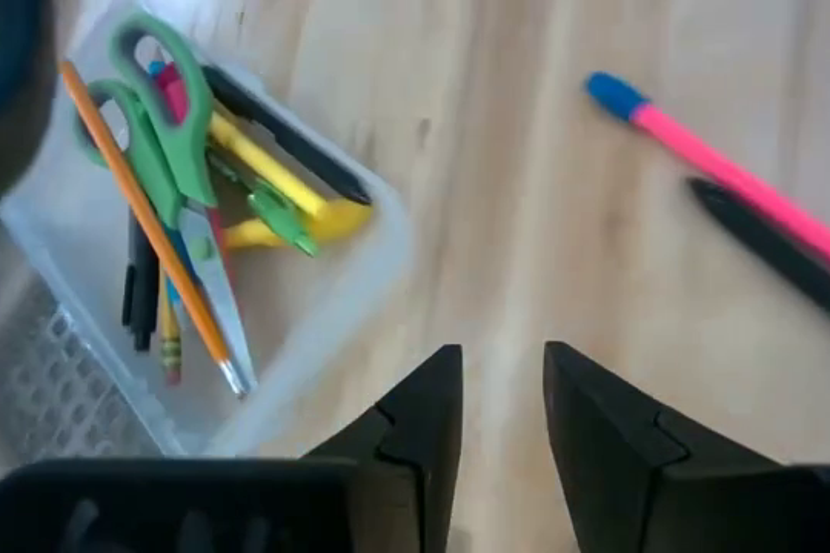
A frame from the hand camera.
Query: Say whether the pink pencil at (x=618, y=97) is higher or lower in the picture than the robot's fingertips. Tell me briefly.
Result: In the picture, the pink pencil at (x=618, y=97) appears higher than the robot's fingertips.
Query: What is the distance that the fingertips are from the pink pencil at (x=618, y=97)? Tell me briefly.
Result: I estimate 122 millimetres.
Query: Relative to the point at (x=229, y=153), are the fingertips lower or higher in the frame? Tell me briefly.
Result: In the frame, the fingertips appear lower than the point at (x=229, y=153).
